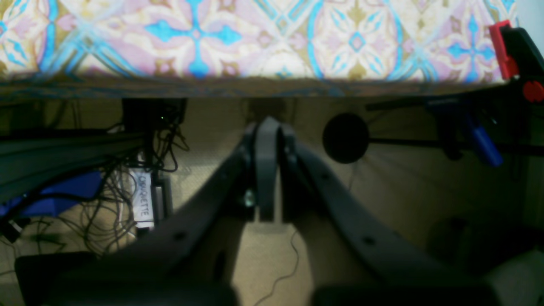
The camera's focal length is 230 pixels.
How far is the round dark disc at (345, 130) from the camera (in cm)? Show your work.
Real size ≈ 22.2 cm
Endpoints: (345, 113), (345, 163)
Size in pixels = 163 − 113 = 50 px
Distance = focal length × real size ÷ size in pixels = 230 × 22.2 ÷ 50 = 102.1 cm
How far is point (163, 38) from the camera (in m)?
0.152
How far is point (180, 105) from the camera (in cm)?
86.3
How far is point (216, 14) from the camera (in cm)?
15.9
